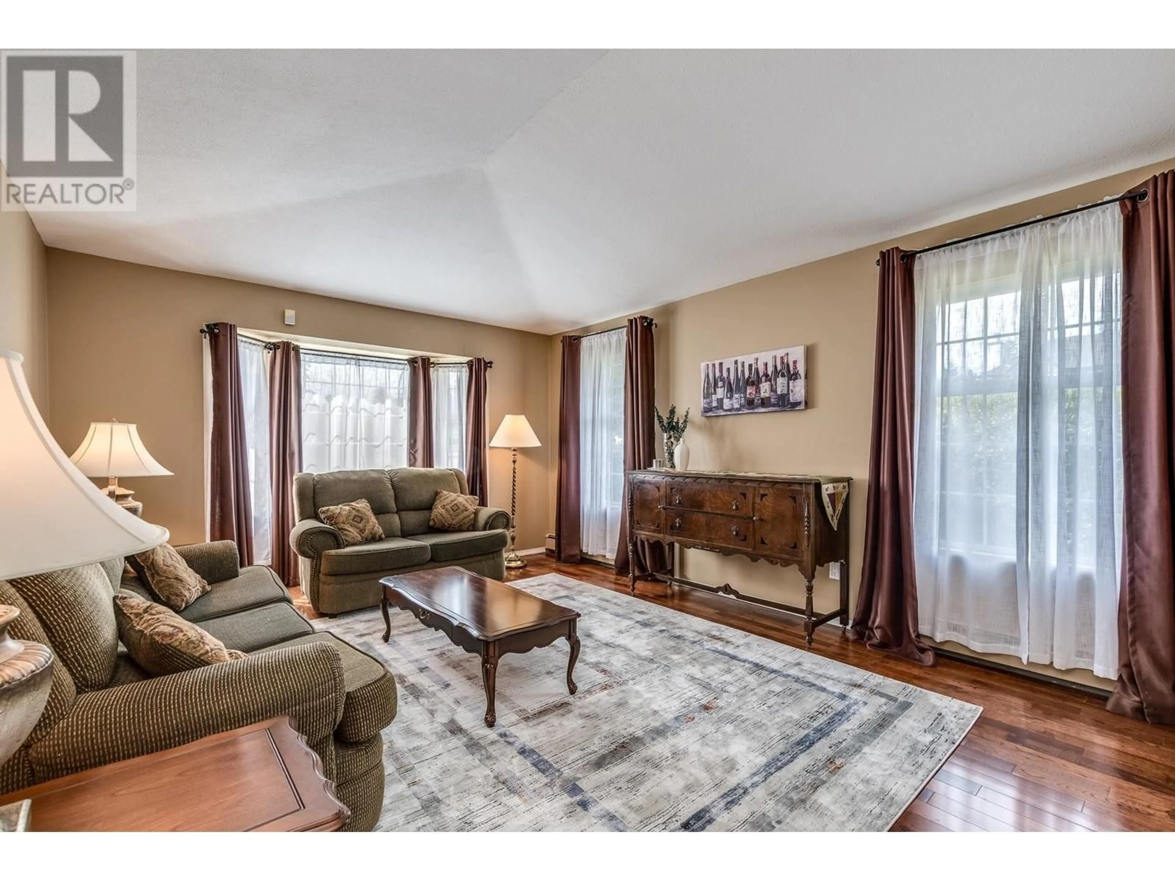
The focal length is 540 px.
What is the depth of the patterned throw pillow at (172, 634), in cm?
155.9
